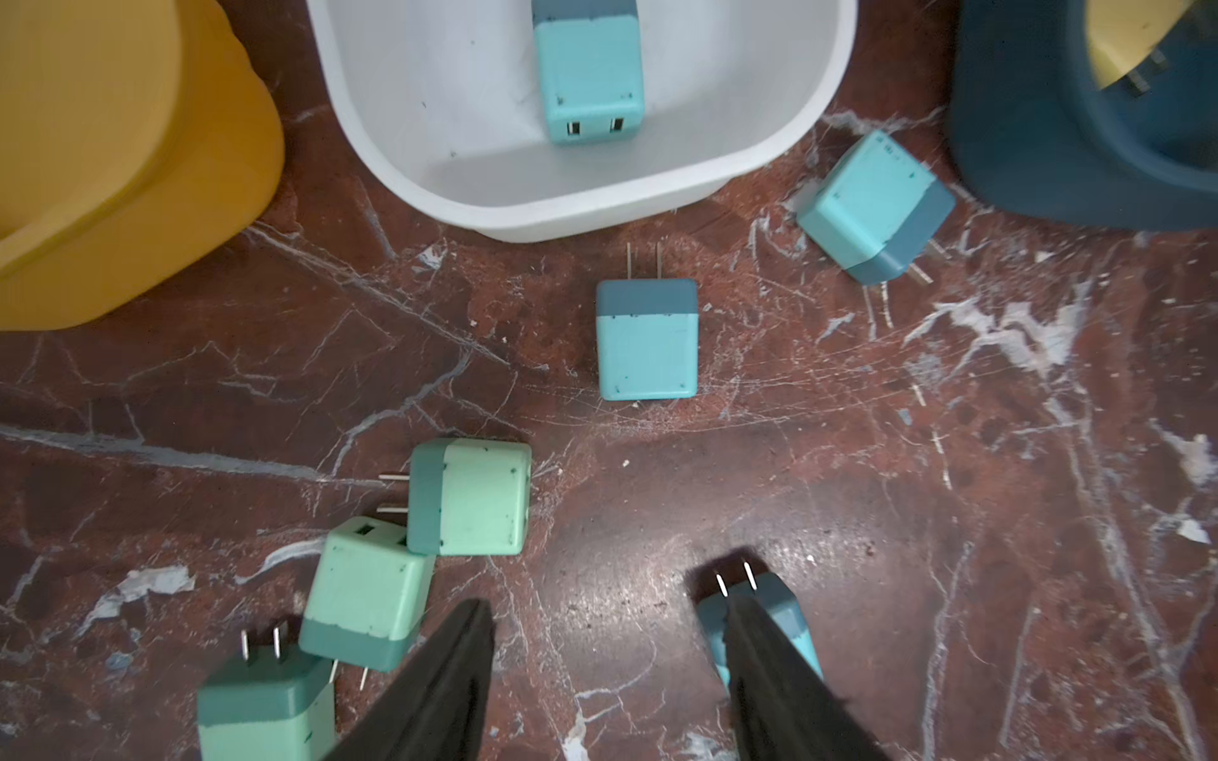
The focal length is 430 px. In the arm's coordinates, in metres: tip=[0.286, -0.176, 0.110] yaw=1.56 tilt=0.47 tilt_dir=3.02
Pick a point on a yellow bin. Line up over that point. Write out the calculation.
Yellow bin: pixel (141, 133)
Spot straight below the gripper: (594, 494)
Offset right in the picture ≈ -0.131 m
Offset up in the picture ≈ 0.118 m
Picture right, in the arm's axes = (cos(yaw), sin(yaw)) = (cos(1.56), sin(1.56)) = (0.011, 1.000)
Picture up, in the arm's axes = (-sin(yaw), cos(yaw)) = (-1.000, 0.011)
Move = offset right × picture right + offset up × picture up = -0.131 × (0.011, 1.000) + 0.118 × (-1.000, 0.011) = (-0.119, -0.130) m
New position = tip + move = (0.286, -0.176) + (-0.119, -0.130) = (0.167, -0.306) m
Distance to move = √((-0.119)² + (-0.130)²) = 0.176 m
Already lined up (within 0.02 m)? 0.176 ≥ 0.02, so no
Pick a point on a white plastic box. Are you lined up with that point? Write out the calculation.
White plastic box: pixel (429, 67)
Spot straight below the gripper: (594, 494)
Offset right in the picture ≈ -0.071 m
Offset up in the picture ≈ 0.178 m
Picture right, in the arm's axes = (cos(yaw), sin(yaw)) = (cos(1.56), sin(1.56)) = (0.011, 1.000)
Picture up, in the arm's axes = (-sin(yaw), cos(yaw)) = (-1.000, 0.011)
Move = offset right × picture right + offset up × picture up = -0.071 × (0.011, 1.000) + 0.178 × (-1.000, 0.011) = (-0.179, -0.069) m
New position = tip + move = (0.286, -0.176) + (-0.179, -0.069) = (0.107, -0.245) m
Distance to move = √((-0.179)² + (-0.069)²) = 0.192 m
Lined up (within 0.02 m)? 0.192 ≥ 0.02, so no
